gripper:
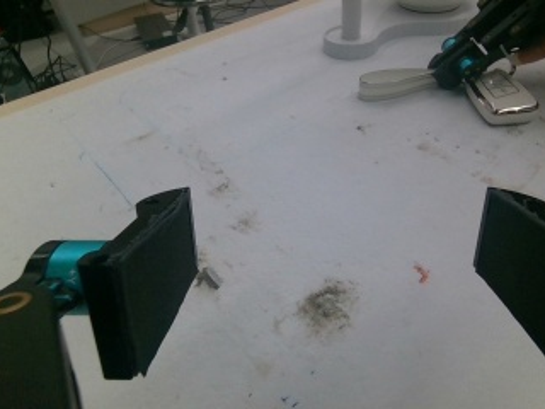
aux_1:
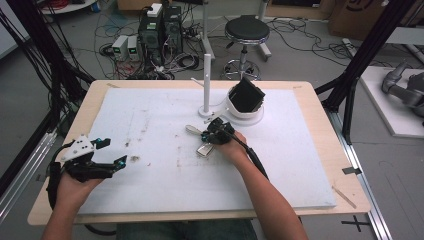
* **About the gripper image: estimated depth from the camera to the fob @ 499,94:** 0.28 m.
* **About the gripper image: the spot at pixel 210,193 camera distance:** 0.26 m.
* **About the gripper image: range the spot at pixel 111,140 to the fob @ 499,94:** 0.32 m.
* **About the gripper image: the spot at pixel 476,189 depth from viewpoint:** 0.23 m.
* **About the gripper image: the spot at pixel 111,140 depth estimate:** 0.31 m.
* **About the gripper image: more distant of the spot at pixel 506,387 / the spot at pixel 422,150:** The spot at pixel 422,150.
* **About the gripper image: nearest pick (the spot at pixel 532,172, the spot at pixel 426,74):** The spot at pixel 532,172.
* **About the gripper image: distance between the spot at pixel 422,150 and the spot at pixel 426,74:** 0.09 m.
